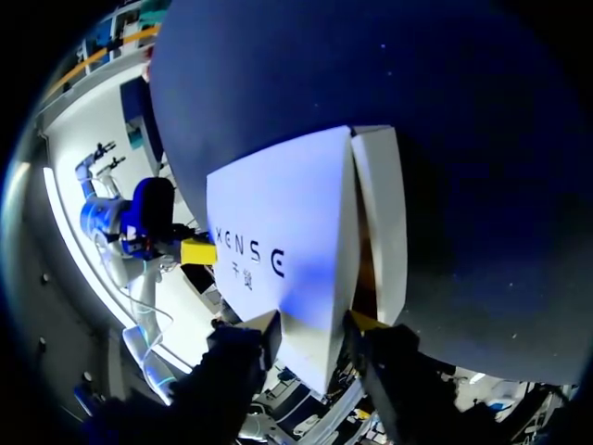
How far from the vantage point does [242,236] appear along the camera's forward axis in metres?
0.139

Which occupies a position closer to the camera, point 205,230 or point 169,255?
point 169,255

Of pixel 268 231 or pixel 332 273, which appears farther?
pixel 268 231

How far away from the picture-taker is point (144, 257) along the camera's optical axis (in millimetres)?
176

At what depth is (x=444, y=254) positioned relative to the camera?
0.102 metres

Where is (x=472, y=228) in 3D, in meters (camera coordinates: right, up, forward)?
(0.091, 0.005, 0.081)

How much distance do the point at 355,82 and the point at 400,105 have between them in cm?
2.9

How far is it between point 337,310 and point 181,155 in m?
0.495

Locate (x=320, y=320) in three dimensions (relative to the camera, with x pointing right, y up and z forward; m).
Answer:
(0.005, -0.042, 0.094)

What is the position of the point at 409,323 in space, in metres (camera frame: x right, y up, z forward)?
(0.098, -0.084, 0.161)

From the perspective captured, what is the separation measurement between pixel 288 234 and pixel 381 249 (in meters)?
0.045

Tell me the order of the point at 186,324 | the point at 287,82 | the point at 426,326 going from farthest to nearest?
the point at 186,324 → the point at 426,326 → the point at 287,82

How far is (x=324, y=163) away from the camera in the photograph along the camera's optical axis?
73 millimetres

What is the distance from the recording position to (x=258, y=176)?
0.111 metres

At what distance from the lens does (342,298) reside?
9.0 cm

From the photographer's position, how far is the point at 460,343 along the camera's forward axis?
0.407ft

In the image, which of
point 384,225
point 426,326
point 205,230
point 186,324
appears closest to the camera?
point 384,225

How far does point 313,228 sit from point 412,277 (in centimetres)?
9.6

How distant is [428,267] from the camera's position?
11.6cm

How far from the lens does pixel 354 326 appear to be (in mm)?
86

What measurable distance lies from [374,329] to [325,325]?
2.6 cm

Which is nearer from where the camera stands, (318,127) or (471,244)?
(471,244)

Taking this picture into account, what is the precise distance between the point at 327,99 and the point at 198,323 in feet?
12.821
